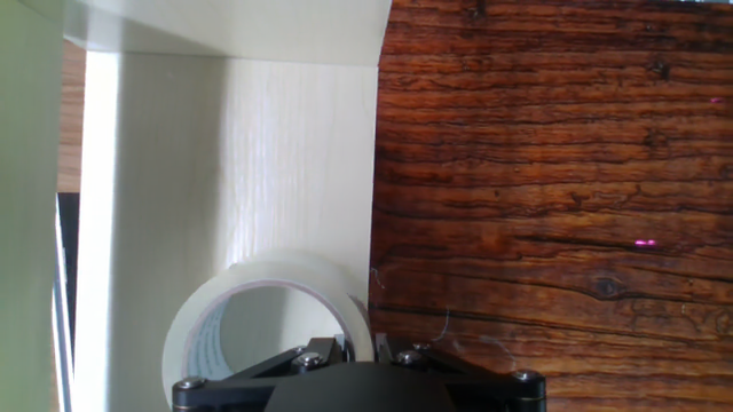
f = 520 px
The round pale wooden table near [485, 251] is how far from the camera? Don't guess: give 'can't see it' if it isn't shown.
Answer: can't see it
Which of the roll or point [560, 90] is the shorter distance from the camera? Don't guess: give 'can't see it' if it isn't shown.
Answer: The roll and point [560, 90] differ in depth, and the closer of them is the roll.
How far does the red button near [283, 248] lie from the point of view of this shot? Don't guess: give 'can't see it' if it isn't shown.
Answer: can't see it
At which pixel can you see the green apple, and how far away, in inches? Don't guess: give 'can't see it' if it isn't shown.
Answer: can't see it
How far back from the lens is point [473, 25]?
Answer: The depth of point [473, 25] is 22.3 inches.
